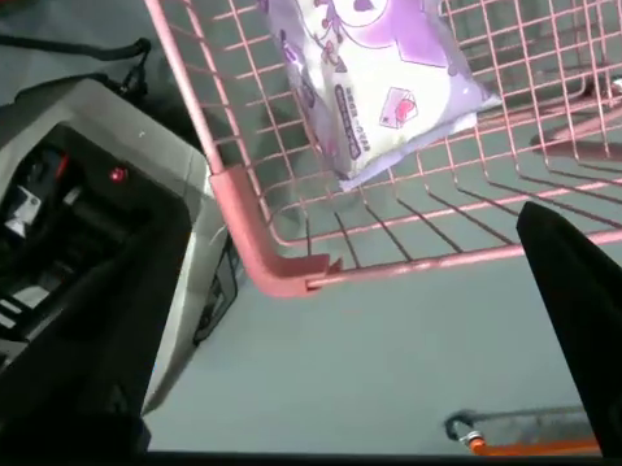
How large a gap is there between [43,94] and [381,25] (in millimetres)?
721

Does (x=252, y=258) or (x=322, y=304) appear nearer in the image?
(x=252, y=258)

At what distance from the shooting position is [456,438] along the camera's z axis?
103.8 cm

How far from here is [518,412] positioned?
1047mm

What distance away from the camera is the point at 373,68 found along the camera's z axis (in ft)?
0.758

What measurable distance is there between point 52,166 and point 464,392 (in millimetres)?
1026

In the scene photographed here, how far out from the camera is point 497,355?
990 mm

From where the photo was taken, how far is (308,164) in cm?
85.4

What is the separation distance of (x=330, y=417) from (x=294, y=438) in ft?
0.416

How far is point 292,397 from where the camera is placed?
1.089m

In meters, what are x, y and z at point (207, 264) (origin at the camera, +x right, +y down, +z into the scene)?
(-0.187, 0.056, 0.767)

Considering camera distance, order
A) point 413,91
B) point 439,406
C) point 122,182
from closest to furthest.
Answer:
point 413,91
point 122,182
point 439,406

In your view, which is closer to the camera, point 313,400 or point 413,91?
point 413,91

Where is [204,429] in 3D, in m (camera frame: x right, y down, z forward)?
(-0.290, 0.532, 1.160)

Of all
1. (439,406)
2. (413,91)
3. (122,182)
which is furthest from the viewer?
(439,406)

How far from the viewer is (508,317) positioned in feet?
3.122

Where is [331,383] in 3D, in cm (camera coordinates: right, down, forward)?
(4.9, 37.5, 106.1)

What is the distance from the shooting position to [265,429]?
114.1 centimetres

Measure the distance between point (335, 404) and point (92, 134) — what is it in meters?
0.826

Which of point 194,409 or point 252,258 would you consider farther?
point 194,409

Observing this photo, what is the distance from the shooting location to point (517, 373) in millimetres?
1004

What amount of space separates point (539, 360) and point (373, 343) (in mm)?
389

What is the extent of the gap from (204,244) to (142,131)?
22.2 cm
